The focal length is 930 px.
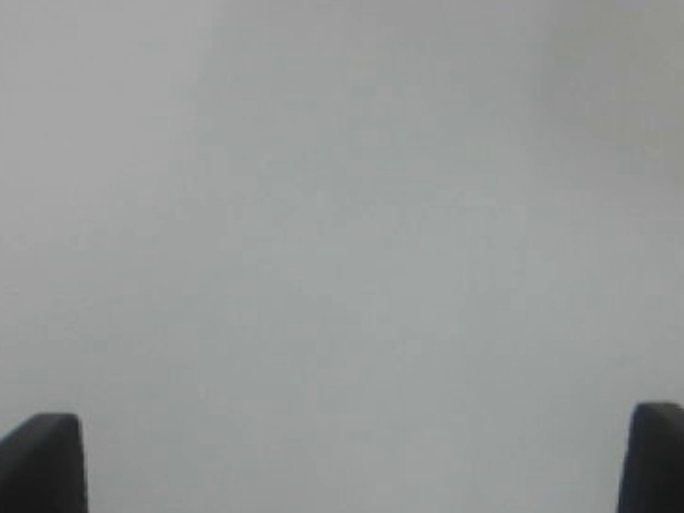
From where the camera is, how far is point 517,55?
0.433 meters

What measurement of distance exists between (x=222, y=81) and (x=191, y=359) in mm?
136

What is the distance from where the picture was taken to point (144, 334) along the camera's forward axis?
1.178ft

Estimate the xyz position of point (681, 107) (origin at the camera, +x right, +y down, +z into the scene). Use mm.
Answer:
(153, -67, 419)

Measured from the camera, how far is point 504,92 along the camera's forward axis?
0.422m

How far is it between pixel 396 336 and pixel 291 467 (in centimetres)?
6.4

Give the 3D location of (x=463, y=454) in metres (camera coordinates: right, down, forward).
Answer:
(0.044, 0.071, 0.338)

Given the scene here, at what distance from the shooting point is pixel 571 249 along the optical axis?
0.382 meters

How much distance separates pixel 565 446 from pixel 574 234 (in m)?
0.091

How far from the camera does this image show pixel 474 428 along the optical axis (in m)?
0.343

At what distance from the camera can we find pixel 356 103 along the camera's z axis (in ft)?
1.367

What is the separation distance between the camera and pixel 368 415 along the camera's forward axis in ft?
1.132

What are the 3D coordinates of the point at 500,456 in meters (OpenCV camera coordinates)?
(0.057, 0.072, 0.339)

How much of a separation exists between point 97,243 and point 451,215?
5.73 inches

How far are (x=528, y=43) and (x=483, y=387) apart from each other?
0.175m

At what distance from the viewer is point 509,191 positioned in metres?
0.395

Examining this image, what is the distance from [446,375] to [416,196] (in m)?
0.081

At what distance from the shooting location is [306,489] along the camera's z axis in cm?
33.1
